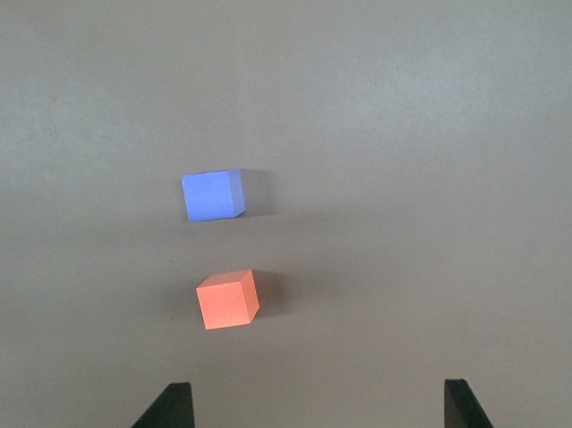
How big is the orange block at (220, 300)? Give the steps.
True size ≈ 7.7 cm
Endpoints: (200, 304), (256, 295)
Size in pixels = √((256 - 200)² + (304 - 295)²) = 57 px
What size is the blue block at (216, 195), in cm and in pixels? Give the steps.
True size ≈ 7.4 cm
Endpoints: (184, 199), (242, 192)
Size in pixels = √((242 - 184)² + (199 - 192)²) = 58 px
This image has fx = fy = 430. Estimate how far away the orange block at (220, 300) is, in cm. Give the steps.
Depth = focal length · true size / size in pixels = 430 · 7.7 / 57 = 58.1 cm
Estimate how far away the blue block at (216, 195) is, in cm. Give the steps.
Depth = focal length · true size / size in pixels = 430 · 7.4 / 58 = 54.9 cm
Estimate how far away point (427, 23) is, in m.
0.55
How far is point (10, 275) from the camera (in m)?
0.63
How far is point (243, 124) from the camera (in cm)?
57.9
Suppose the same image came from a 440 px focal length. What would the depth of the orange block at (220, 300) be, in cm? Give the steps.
Depth = focal length · true size / size in pixels = 440 · 7.7 / 57 = 59.4 cm
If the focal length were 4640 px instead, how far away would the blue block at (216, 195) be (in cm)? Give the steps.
Depth = focal length · true size / size in pixels = 4640 · 7.4 / 58 = 592.0 cm
